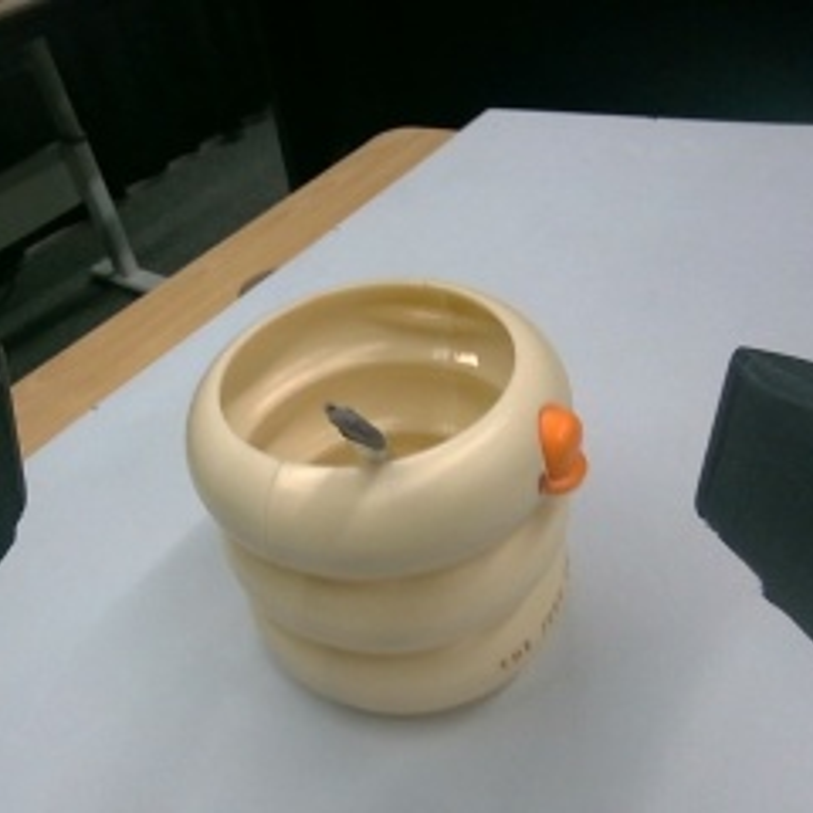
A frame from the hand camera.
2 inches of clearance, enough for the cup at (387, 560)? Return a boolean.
false
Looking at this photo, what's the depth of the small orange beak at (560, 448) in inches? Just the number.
6.7
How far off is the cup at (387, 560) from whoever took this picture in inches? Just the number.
6.7
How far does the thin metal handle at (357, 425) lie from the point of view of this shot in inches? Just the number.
5.9
